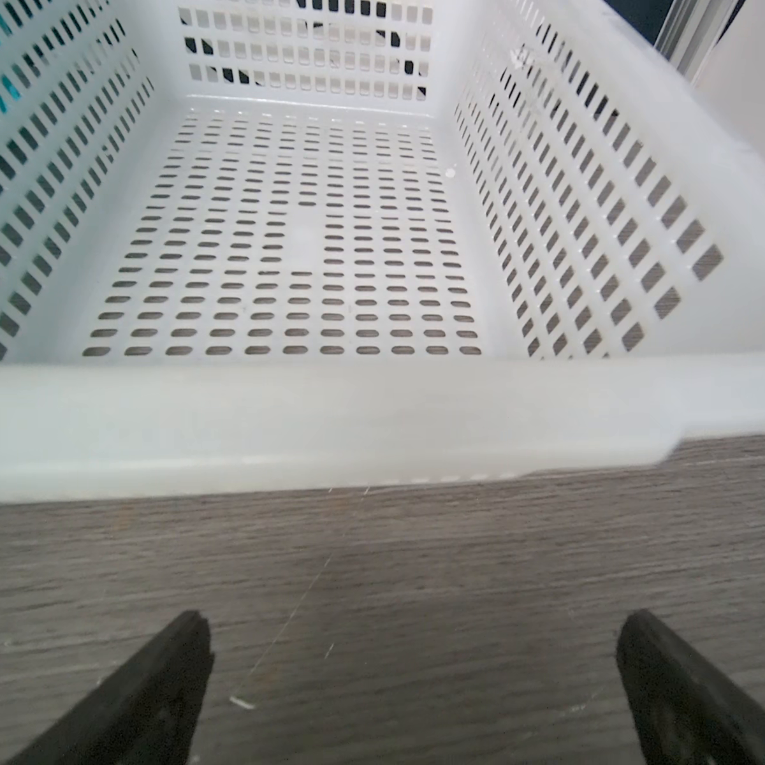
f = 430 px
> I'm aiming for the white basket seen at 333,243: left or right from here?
left
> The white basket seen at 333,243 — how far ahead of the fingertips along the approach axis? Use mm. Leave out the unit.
172
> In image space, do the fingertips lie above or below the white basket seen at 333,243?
below
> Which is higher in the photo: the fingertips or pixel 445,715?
the fingertips
